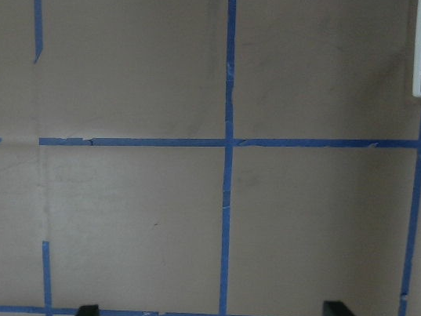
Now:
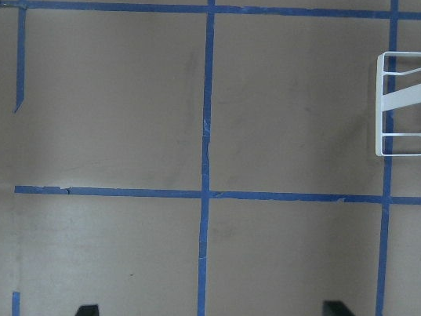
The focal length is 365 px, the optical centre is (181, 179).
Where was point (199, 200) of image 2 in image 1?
[223, 148]
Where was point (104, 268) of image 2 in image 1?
[129, 218]
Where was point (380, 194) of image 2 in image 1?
[416, 138]
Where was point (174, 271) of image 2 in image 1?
[198, 220]
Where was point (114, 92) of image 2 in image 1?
[132, 37]
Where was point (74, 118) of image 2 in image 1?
[94, 67]
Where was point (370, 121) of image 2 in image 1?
[408, 59]
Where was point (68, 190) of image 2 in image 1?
[91, 141]
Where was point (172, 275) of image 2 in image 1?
[197, 224]
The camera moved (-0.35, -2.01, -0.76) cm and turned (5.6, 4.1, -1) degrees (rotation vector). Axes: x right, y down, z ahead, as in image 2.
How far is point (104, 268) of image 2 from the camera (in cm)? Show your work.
Same point in image 1: (129, 218)
Lens distortion: small
With the camera's turn undone = (129, 218) rotated by (-5.6, -4.1, 1) degrees = (100, 254)
Parallax in y = 254 - 268 = -14 px
Pixels from centre = 254 - 179 = 75 px
Depth = (focal length × move down - pixels from centre × move ahead) / parallax = (365 × (-2.01) - 75 × (-0.76)) / (-14) = (-733.65 - (-57)) / (-14) = -676.65 / (-14) = 48.3 cm
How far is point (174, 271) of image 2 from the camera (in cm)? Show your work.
Same point in image 1: (198, 220)
Lens distortion: small
With the camera's turn undone = (198, 220) rotated by (-5.6, -4.1, 1) degrees = (171, 257)
Parallax in y = 257 - 271 = -14 px
Pixels from centre = 257 - 179 = 78 px
Depth = (focal length × move down - pixels from centre × move ahead) / parallax = (365 × (-2.01) - 78 × (-0.76)) / (-14) = (-733.65 - (-59.28)) / (-14) = -674.37 / (-14) = 48.2 cm
